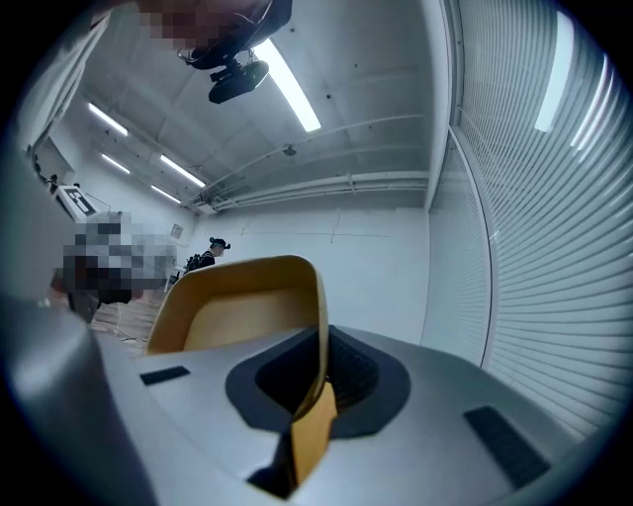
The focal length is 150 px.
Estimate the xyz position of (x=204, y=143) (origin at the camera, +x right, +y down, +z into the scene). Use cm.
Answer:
(-274.2, -256.8, 254.8)

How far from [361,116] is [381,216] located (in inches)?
60.47

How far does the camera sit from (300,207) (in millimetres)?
2939

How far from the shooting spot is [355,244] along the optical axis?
2.119m

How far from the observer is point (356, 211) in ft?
7.610

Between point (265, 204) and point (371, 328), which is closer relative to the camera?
point (371, 328)

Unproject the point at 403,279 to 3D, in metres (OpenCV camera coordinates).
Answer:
(0.990, 0.327, 1.635)

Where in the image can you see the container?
(238, 306)

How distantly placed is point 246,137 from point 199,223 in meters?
5.152

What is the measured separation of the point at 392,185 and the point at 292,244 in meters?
1.861

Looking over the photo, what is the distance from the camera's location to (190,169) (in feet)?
11.085

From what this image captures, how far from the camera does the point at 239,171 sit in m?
3.279

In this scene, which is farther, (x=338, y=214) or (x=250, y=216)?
(x=250, y=216)

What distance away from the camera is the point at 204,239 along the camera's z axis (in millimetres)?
4625

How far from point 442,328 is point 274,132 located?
3523mm

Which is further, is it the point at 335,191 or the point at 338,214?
the point at 338,214

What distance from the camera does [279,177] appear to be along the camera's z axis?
10.187ft

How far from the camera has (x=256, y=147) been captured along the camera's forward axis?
104.23 inches
